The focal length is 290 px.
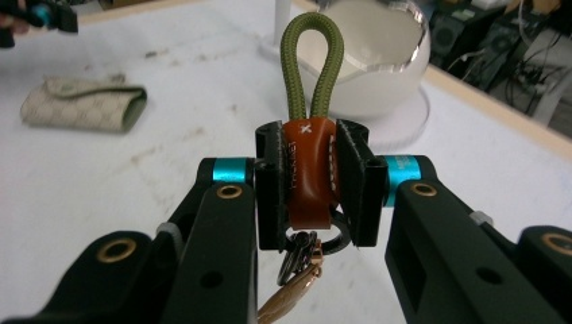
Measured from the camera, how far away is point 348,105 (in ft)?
0.904

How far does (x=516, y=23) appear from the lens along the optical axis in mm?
1295

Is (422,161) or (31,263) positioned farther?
(31,263)

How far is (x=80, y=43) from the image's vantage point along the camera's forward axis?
16.30 inches

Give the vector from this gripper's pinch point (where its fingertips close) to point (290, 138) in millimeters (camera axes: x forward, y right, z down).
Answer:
(1, -7, -16)

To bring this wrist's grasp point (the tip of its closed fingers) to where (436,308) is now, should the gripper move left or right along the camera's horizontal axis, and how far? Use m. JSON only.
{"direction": "right", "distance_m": 0.020}

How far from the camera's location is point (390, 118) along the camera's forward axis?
12.53 inches

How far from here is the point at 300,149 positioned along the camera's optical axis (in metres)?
0.110

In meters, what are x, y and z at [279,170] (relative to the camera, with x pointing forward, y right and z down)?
(0.087, -0.002, 0.003)

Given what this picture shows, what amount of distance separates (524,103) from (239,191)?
5.936ft

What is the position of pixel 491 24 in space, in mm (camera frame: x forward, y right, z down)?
(1356, 961, -637)

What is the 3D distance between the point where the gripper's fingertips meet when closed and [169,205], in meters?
0.173

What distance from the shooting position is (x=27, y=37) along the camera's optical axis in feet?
1.370

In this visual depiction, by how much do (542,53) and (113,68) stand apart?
2.107m

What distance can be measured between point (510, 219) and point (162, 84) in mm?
393

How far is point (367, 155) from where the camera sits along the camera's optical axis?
8.8 cm

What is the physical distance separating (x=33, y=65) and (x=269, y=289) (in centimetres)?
41.4

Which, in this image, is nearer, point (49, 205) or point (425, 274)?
point (425, 274)

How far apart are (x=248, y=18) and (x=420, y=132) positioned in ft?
1.152

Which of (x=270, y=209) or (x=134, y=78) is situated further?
(x=134, y=78)

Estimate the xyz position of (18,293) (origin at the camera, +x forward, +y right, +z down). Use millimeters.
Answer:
(195, -179, 88)

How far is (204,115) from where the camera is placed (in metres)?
0.324

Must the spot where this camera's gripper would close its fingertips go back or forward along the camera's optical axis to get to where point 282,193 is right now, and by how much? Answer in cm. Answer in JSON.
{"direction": "back", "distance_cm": 2.1}

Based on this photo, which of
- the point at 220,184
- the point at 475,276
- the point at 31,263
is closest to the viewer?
the point at 475,276

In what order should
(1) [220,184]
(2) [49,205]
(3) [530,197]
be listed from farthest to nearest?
1. (3) [530,197]
2. (2) [49,205]
3. (1) [220,184]

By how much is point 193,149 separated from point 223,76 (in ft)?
0.432

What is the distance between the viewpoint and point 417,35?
26.3 centimetres
